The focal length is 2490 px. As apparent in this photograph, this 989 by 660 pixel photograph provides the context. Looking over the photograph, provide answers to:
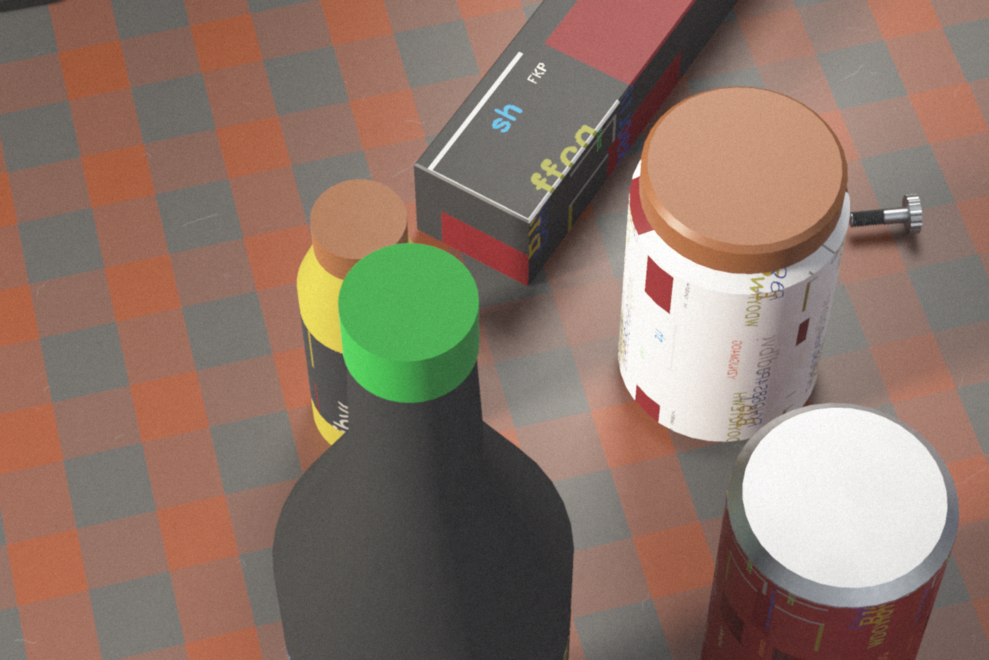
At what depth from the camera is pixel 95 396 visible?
868 millimetres

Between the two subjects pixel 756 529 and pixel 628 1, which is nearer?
pixel 756 529

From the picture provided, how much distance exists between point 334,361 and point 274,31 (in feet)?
0.649

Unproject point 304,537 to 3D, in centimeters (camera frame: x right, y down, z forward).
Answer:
(-4.6, 5.1, 60.7)

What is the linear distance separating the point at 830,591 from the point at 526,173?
23.1 cm

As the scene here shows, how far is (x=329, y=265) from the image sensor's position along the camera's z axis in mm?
770

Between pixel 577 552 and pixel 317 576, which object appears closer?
pixel 317 576

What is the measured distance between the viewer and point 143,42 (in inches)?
37.46

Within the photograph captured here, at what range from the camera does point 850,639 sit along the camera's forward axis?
711 mm

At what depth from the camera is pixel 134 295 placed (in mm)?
890

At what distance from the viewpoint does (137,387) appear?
0.870 meters

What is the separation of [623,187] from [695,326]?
0.434 ft

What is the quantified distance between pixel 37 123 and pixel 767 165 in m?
0.301

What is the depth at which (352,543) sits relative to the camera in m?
0.589

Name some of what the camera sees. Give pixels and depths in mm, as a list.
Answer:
- can [830, 539]: 700 mm

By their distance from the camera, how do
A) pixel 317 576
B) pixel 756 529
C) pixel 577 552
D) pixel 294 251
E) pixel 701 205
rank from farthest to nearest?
pixel 294 251
pixel 577 552
pixel 701 205
pixel 756 529
pixel 317 576

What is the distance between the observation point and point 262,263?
2.943 ft

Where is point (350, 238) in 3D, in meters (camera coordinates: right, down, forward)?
(-0.044, -0.028, 0.766)
